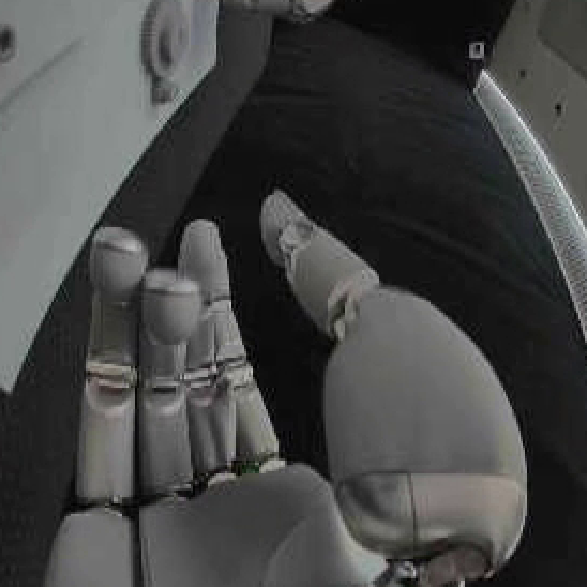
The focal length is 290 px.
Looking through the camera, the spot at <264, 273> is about twenty-seven inches away.
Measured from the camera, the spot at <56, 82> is four inches away.
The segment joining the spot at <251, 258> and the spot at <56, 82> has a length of twenty-three inches.
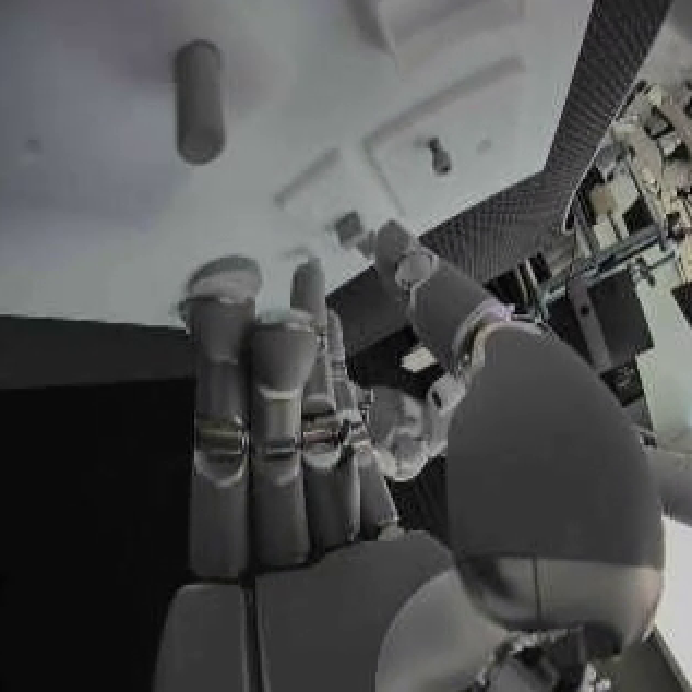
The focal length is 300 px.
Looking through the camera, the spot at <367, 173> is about eight inches away.
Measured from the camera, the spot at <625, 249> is thirty-two inches away.
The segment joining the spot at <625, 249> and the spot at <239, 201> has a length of fifty-five inches.
